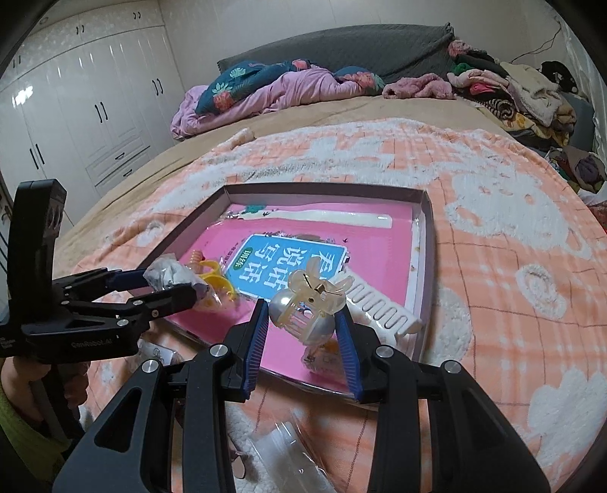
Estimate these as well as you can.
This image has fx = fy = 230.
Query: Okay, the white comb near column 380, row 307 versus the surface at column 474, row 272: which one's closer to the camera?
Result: That would be the white comb near column 380, row 307.
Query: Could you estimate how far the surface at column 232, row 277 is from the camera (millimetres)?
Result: Maybe 244 mm.
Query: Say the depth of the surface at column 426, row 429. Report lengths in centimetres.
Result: 10.0 cm, roughly.
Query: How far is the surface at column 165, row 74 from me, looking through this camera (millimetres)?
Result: 1819 mm.
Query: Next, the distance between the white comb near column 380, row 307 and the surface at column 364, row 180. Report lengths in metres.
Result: Approximately 0.258 m.
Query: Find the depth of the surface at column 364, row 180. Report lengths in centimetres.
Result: Somewhere near 34.8 cm.
